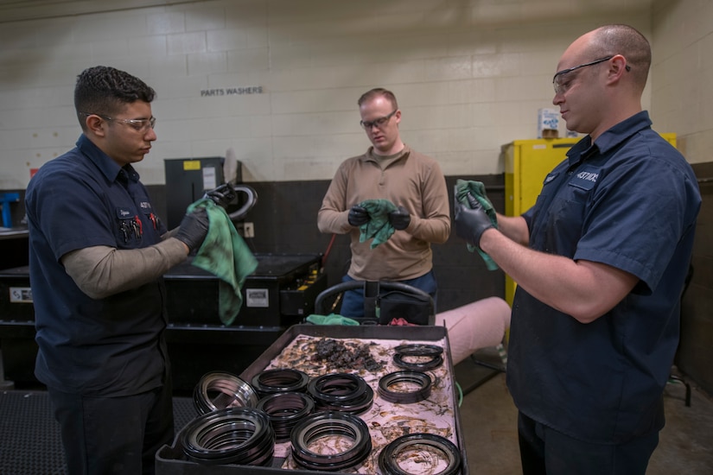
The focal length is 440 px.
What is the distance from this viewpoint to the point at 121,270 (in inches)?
49.8

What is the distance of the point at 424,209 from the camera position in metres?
2.38

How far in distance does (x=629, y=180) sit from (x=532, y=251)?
259 mm

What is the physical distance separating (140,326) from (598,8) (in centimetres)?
377

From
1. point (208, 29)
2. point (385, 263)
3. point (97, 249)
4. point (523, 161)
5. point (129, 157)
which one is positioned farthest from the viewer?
point (208, 29)

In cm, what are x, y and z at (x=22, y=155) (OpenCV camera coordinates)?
(-319, -78, 420)

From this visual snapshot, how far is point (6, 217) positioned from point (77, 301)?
3776 mm

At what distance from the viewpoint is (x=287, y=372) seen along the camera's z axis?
4.37 feet

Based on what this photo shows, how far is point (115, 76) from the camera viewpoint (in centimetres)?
144

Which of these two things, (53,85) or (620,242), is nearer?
(620,242)

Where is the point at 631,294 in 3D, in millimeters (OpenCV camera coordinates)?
(639, 132, 1021)

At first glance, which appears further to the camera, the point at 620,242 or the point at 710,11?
the point at 710,11

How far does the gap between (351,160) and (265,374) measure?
4.88 feet

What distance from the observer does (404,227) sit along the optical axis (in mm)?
2057

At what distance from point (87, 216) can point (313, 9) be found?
3046 mm

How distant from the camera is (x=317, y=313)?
6.83 ft

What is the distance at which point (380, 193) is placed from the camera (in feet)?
7.76

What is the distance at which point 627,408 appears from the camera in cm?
105

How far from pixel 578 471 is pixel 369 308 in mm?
1035

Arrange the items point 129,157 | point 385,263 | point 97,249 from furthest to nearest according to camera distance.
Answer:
point 385,263 → point 129,157 → point 97,249

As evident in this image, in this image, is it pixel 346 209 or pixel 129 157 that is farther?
pixel 346 209

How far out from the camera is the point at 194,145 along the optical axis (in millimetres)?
3961

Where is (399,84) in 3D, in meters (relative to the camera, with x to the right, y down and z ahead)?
(0.36, -1.26, 3.62)
